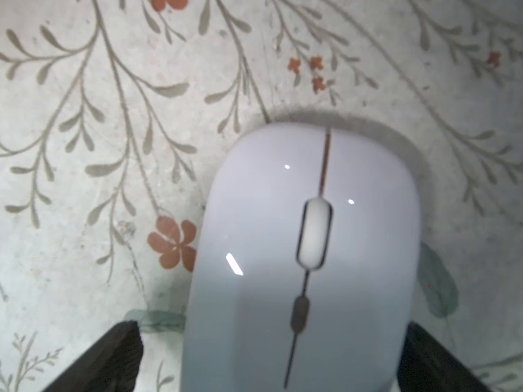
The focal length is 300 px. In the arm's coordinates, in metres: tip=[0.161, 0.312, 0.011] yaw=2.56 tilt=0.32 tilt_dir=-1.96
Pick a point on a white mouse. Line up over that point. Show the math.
White mouse: at (302, 289)
Going straight down, the gripper lands at: (272, 339)
Error right in the picture ≈ 0.008 m
Error up in the picture ≈ 0.027 m
Picture right, in the arm's axes = (cos(yaw), sin(yaw)) = (cos(2.56), sin(2.56)) = (-0.836, 0.549)
Picture up, in the arm's axes = (-sin(yaw), cos(yaw)) = (-0.549, -0.836)
Move = error right · picture right + error up · picture up = 0.008 · (-0.836, 0.549) + 0.027 · (-0.549, -0.836) = (-0.022, -0.018) m
Target = tip + move = (0.161, 0.312) + (-0.022, -0.018) = (0.139, 0.294) m
Length of the move = √((-0.022)² + (-0.018)²) = 0.028 m
Lined up before the move (within 0.02 m)? 0.028 ≥ 0.02, so no
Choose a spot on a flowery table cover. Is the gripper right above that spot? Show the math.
Flowery table cover: at (497, 35)
Going straight down, the gripper lands at: (272, 339)
Error right in the picture ≈ 0.060 m
Error up in the picture ≈ 0.085 m
Picture right, in the arm's axes = (cos(yaw), sin(yaw)) = (cos(2.56), sin(2.56)) = (-0.836, 0.549)
Picture up, in the arm's axes = (-sin(yaw), cos(yaw)) = (-0.549, -0.836)
Move = error right · picture right + error up · picture up = 0.060 · (-0.836, 0.549) + 0.085 · (-0.549, -0.836) = (-0.097, -0.038) m
Target = tip + move = (0.161, 0.312) + (-0.097, -0.038) = (0.064, 0.274) m
Length of the move = √((-0.097)² + (-0.038)²) = 0.104 m
Lined up (within 0.02 m)? 0.104 ≥ 0.02, so no
